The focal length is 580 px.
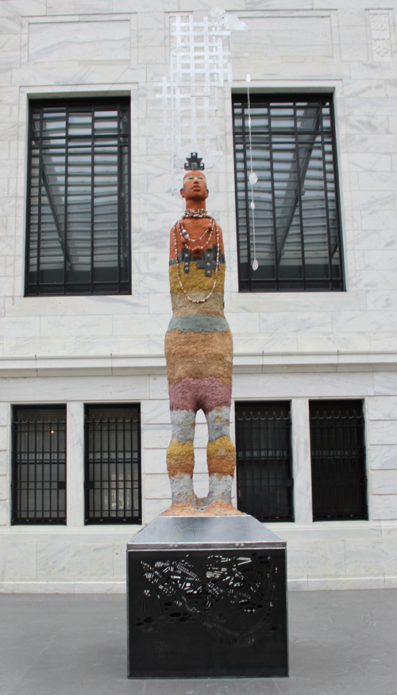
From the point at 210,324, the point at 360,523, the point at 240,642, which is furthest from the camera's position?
the point at 360,523

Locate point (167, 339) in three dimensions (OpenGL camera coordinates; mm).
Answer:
(-338, 83, -6379)

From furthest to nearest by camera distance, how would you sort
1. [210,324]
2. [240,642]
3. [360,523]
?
[360,523] > [210,324] > [240,642]

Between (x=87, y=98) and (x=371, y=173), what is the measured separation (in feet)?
18.0

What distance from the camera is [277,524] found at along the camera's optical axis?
9.52m

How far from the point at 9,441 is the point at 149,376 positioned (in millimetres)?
2606

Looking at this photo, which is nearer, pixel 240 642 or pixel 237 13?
pixel 240 642

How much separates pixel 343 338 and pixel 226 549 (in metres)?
5.61

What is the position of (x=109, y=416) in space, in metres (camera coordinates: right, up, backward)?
(-1.53, -1.19, -10.00)

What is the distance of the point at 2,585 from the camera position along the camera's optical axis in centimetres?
923

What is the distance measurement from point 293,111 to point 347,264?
3250 millimetres

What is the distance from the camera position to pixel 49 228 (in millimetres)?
10859

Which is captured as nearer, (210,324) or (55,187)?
(210,324)

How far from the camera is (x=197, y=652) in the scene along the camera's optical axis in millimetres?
5129

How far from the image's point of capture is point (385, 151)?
10555mm

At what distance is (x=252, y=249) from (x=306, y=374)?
263 cm

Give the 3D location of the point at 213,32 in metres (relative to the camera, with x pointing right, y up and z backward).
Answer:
(0.27, 5.70, -10.46)

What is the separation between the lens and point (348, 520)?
9.69m

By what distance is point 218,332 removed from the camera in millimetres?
6266

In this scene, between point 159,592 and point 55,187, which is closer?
point 159,592

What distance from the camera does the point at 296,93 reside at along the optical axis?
1093 cm

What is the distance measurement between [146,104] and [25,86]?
2256 mm

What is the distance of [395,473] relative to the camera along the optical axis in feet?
31.8
